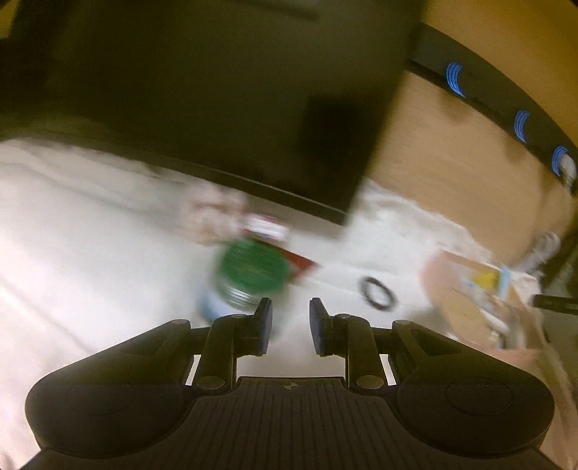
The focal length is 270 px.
How long would a straight line from the spot at [481, 158] to the spot at [269, 60] be?
A: 28 cm B: 39 cm
Answer: B: 39 cm
Depth estimate for the spot at [269, 60], please.
A: 24 cm B: 39 cm C: 15 cm D: 63 cm
Answer: A: 24 cm
Could you tell me how far apart the spot at [431, 278] and the spot at [348, 225] really are?
A: 16 cm B: 26 cm C: 61 cm D: 40 cm
Answer: A: 16 cm
Tell me if the spot at [431, 278] is nearer to the camera than 20 cm.
A: No B: Yes
Answer: A: No
Say the depth of the spot at [481, 158].
A: 20 cm B: 11 cm C: 38 cm D: 6 cm
Answer: C: 38 cm
Which is closest to the camera between the spot at [117, 379] and the spot at [348, 225]?
A: the spot at [117, 379] B: the spot at [348, 225]
Answer: A: the spot at [117, 379]
